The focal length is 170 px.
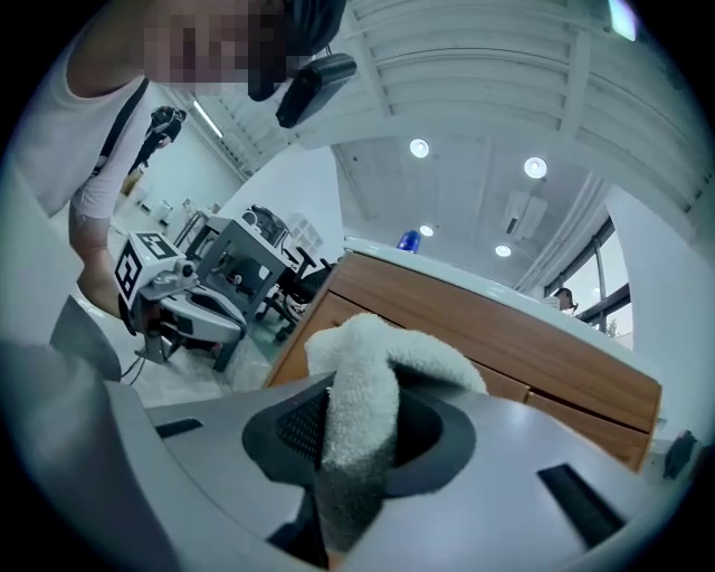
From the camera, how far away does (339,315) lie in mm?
240

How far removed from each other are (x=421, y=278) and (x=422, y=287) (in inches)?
0.53

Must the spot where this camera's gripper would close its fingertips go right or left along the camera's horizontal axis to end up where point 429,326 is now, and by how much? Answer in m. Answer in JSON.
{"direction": "right", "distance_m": 0.089}

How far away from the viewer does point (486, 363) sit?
150 millimetres

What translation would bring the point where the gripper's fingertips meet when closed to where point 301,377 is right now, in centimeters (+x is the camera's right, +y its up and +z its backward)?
(-7.8, -7.8, -10.9)

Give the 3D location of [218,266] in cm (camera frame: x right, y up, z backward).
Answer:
(-106.8, 14.2, -103.9)

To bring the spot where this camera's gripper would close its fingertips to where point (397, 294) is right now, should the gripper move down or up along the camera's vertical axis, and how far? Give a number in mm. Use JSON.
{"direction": "up", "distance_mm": 41}

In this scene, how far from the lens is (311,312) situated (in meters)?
0.256

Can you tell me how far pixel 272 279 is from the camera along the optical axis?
96.7 cm

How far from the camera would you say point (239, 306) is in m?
0.867

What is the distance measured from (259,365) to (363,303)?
102.1 centimetres

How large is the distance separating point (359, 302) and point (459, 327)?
0.440 ft

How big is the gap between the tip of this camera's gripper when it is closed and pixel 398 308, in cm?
12.3

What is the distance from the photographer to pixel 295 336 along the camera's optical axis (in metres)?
0.245

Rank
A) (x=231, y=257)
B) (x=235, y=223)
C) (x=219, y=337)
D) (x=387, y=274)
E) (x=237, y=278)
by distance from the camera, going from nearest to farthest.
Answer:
(x=219, y=337) < (x=387, y=274) < (x=235, y=223) < (x=231, y=257) < (x=237, y=278)

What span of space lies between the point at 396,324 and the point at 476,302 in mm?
105

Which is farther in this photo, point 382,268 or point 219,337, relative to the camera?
point 382,268

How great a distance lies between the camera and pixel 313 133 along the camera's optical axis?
8.301 ft

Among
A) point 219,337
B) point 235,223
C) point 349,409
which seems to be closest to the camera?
point 349,409

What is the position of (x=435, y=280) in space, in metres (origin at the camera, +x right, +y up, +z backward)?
(0.098, 0.006, -0.213)

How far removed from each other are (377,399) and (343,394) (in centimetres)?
1.7

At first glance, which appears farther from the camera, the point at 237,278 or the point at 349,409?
the point at 237,278

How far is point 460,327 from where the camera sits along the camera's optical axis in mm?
178

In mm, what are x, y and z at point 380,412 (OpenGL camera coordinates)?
(9, -61, -69)

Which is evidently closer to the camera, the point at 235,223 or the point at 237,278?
the point at 235,223

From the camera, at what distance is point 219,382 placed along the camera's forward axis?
73.1 centimetres

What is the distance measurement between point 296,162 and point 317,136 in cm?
75.4
